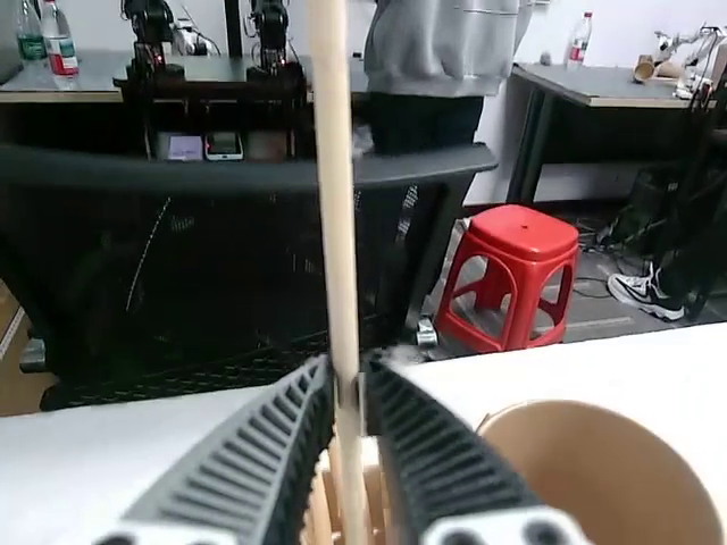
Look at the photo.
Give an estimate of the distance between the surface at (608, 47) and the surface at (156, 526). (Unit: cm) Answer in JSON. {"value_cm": 256.5}
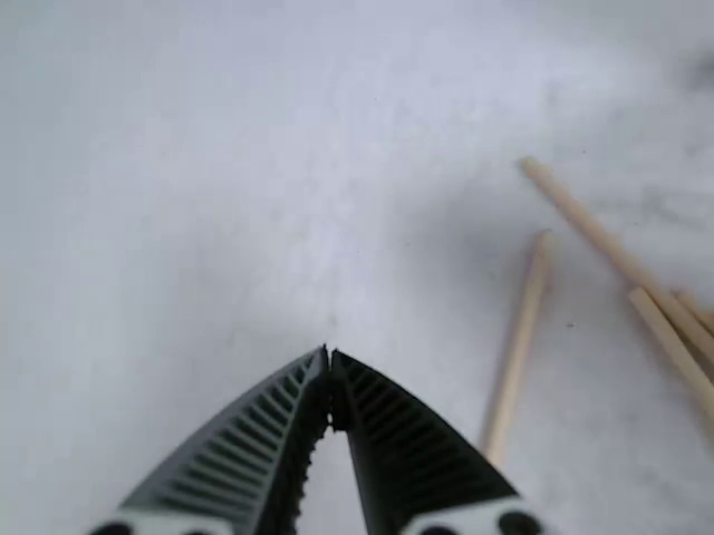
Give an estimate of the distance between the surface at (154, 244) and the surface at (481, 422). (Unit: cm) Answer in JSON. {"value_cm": 13.6}
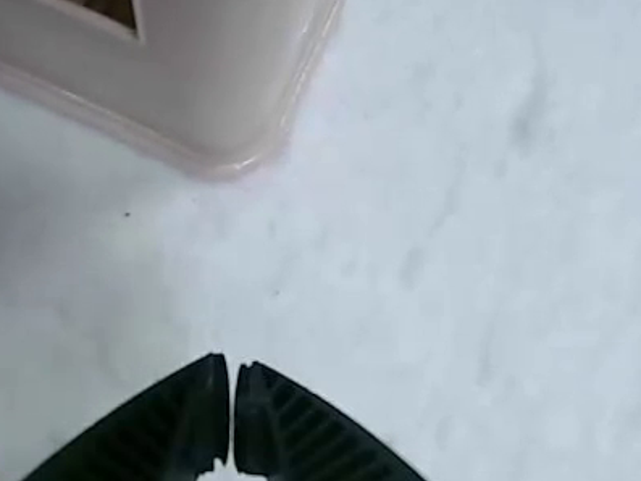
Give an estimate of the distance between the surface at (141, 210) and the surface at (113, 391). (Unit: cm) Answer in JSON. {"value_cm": 4.6}
